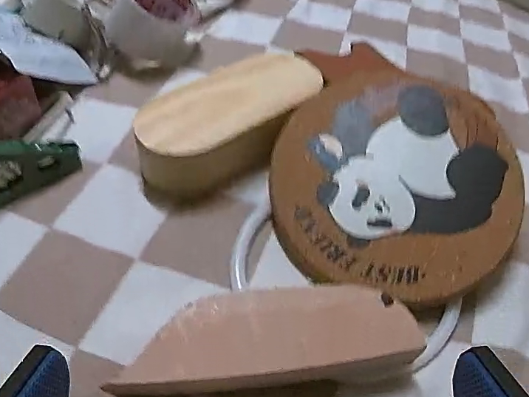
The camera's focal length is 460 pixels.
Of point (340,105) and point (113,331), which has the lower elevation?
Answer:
point (113,331)
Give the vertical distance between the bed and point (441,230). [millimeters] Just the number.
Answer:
15
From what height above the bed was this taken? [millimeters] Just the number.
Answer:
130
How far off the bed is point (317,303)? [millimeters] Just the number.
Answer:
17
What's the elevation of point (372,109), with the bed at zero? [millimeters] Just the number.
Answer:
26
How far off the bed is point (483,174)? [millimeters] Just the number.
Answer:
24
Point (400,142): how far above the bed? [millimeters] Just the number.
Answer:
23
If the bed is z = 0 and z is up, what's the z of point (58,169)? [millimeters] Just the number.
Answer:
0
